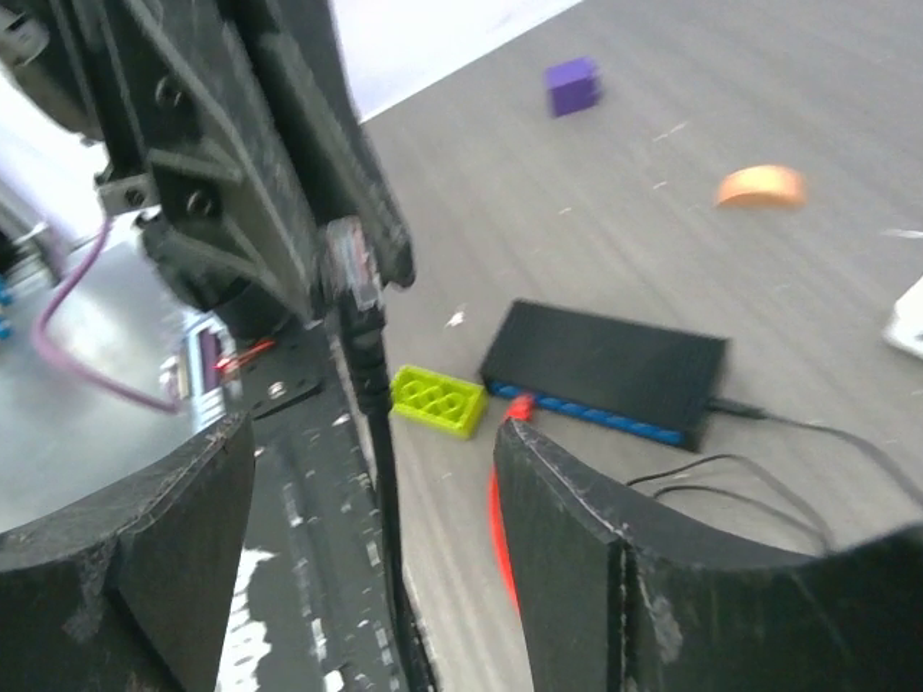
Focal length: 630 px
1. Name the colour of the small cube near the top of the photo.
The small cube is purple.
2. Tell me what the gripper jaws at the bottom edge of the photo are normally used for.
They are normally used for grasping and holding objects.
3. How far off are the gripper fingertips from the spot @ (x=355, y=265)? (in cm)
4.3
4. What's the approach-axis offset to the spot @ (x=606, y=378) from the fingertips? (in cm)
14.9
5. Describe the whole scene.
A gripper's dark jaws reach over a grey, wood-grained surface, with another dark mechanical arm holding a thin black item on the left. Scattered on the surface are a flat black box with a blue strip and cables, a yellow-green toy-like brick, a long red object, a purple cube and an orange rounded piece. A shiny metallic surface and a purple-pink cable are visible at the far left.
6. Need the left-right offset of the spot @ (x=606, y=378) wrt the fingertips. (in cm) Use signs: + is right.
13.8
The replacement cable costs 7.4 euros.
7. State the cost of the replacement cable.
The replacement cable costs 7.4 euros.
